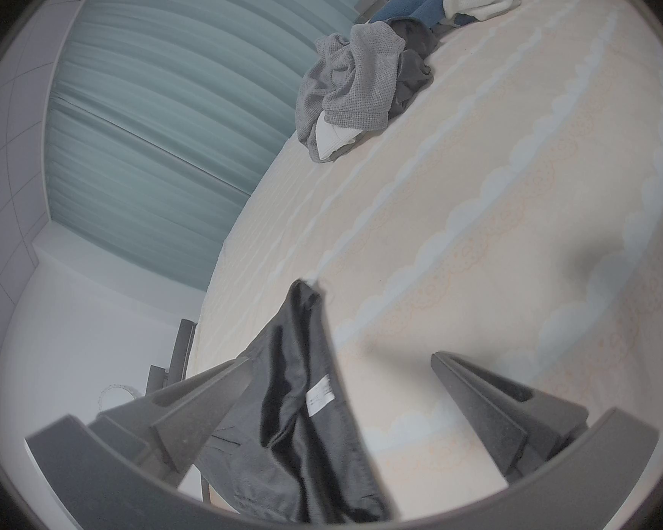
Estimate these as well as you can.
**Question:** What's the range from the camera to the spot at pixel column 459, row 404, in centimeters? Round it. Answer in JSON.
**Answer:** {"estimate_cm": 6}

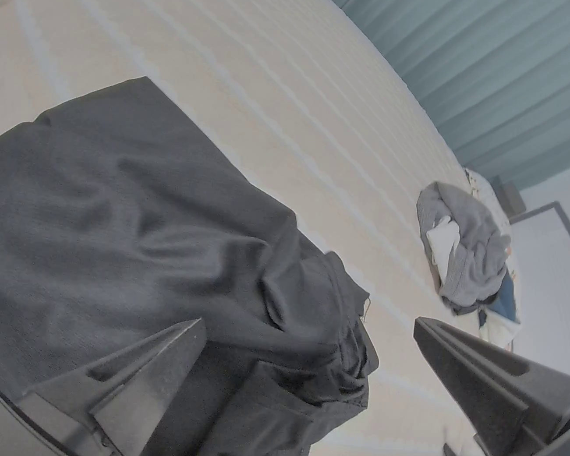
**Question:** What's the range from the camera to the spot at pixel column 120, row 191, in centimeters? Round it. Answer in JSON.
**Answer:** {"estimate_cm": 12}

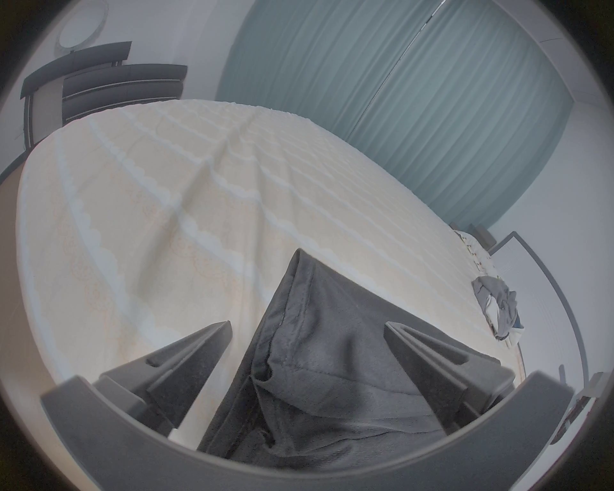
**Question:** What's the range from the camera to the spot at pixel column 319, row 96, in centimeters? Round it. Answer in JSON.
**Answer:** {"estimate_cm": 116}

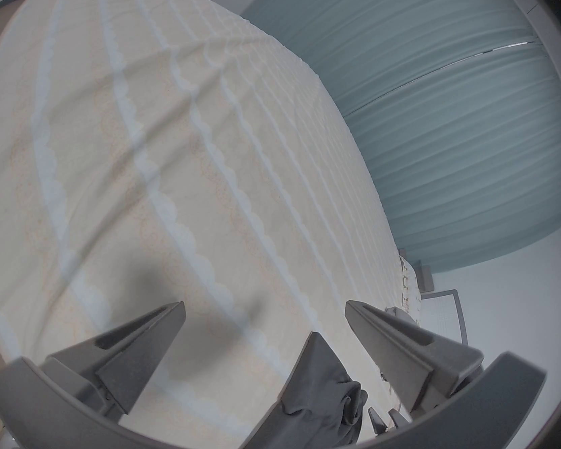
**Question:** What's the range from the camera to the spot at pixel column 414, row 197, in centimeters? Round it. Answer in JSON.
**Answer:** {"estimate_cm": 129}

